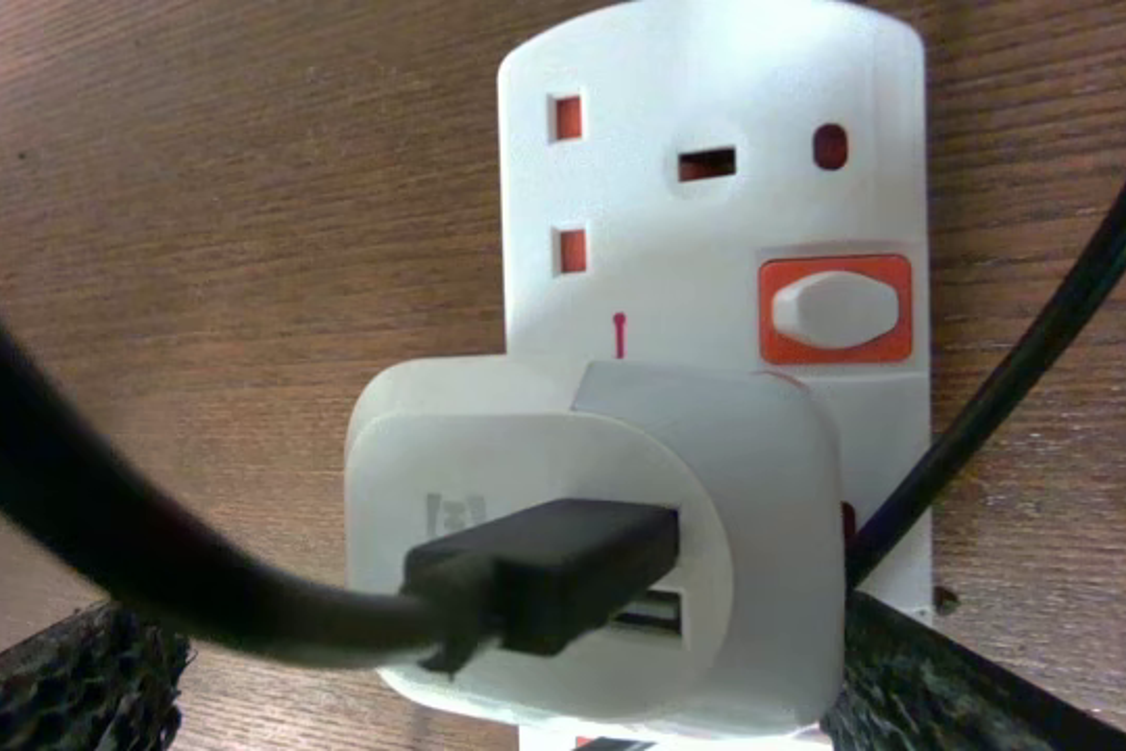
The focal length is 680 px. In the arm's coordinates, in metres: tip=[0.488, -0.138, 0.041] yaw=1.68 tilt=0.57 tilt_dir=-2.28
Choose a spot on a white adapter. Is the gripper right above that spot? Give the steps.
White adapter: pixel (716, 217)
Spot straight below the gripper: (503, 622)
Gap right in the image ≈ 0.026 m
Gap up in the image ≈ 0.059 m
Image right, in the arm's axes = (cos(yaw), sin(yaw)) = (cos(1.68), sin(1.68)) = (-0.109, 0.994)
Image up, in the arm's axes = (-sin(yaw), cos(yaw)) = (-0.994, -0.109)
Move = gap right × image right + gap up × image up = 0.026 × (-0.109, 0.994) + 0.059 × (-0.994, -0.109) = (-0.061, 0.019) m
Target = tip + move = (0.488, -0.138) + (-0.061, 0.019) = (0.427, -0.119) m
Length of the move = √((-0.061)² + 0.019²) = 0.064 m
Lined up (within 0.02 m)? 0.064 ≥ 0.02, so no
